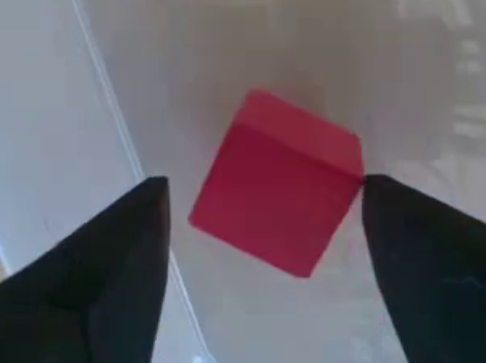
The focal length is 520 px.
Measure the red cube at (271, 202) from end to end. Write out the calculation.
True span ≈ 3.7 cm
Edges: (247, 252), (316, 115)
Span in pixels = √((316 − 247)² + (252 − 115)²) = 153 px
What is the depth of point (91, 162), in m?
0.156
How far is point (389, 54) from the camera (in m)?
0.132
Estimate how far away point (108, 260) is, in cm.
6.9
